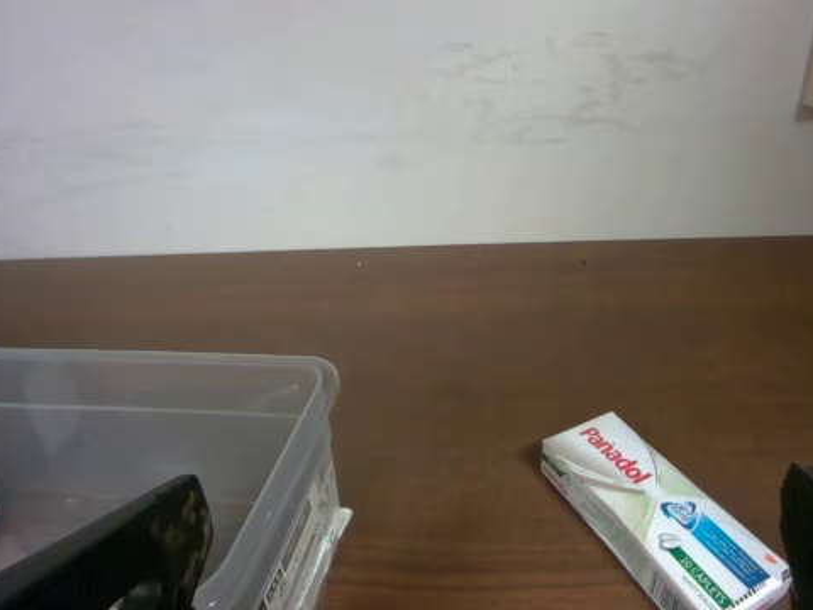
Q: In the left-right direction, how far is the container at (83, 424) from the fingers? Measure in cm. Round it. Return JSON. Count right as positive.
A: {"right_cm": -21}
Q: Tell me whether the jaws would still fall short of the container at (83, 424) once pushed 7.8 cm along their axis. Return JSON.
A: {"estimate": true}
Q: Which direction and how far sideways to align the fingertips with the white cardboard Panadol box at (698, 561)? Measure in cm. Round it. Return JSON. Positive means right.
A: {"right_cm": 10}
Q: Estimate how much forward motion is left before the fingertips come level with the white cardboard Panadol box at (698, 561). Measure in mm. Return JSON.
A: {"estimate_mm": 98}
